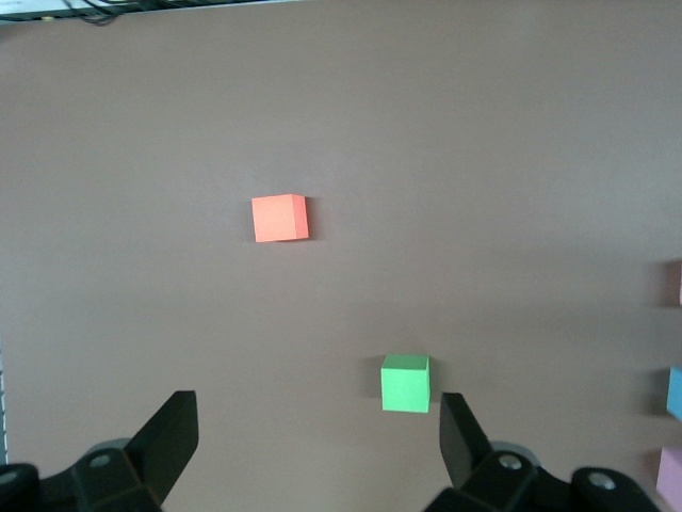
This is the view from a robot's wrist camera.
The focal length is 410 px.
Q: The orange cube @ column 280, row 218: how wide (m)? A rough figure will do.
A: 0.08 metres
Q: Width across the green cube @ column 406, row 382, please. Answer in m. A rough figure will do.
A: 0.07 metres
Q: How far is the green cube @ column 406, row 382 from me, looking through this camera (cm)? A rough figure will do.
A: 56 centimetres
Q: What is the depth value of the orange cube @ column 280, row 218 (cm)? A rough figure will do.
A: 57 centimetres
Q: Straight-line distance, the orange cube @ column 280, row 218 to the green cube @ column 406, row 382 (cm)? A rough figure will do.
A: 28 centimetres
